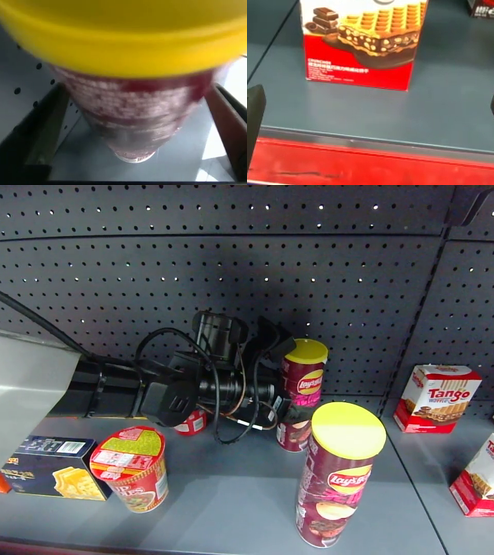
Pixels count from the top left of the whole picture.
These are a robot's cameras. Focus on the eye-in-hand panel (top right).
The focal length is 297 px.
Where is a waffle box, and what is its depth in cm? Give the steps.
Pixel: (365, 9)
Edge pixels: (301, 16), (424, 16)
Size in pixels = 424 - 301 = 123 px
Physical size: about 9.6 cm
Distance = focal length * physical size / size in pixels = 297 * 9.6 / 123 = 23.2 cm
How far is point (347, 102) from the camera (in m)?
0.260
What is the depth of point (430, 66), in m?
0.305
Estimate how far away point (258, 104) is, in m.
0.115
